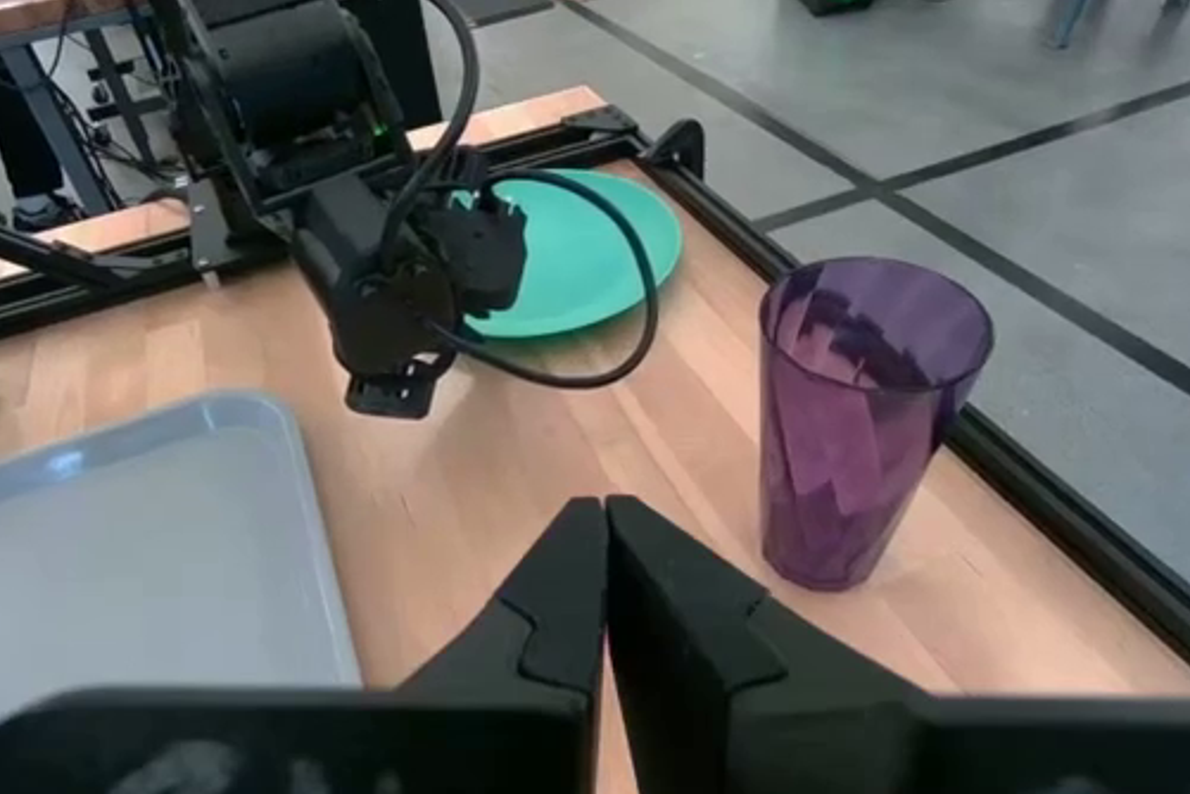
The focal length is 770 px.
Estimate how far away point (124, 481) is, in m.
0.531
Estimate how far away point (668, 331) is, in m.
0.580
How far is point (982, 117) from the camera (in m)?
2.522
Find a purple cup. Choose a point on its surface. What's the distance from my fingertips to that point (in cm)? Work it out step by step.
Where the fingertips would meet: pixel (596, 546), depth ~ 10.9 cm
Purple cup: pixel (872, 329), depth ~ 36.6 cm
Forward = object depth - fingertip depth = 36.6 - 10.9 = 25.7 cm
Right of the fingertips ~ 15.8 cm
Down from the fingertips ~ -6.0 cm
Total distance = sqrt(forward**2 + right**2 + down**2) = sqrt(25.7**2 + 15.8**2 + (-6.0)**2) = 30.8 cm
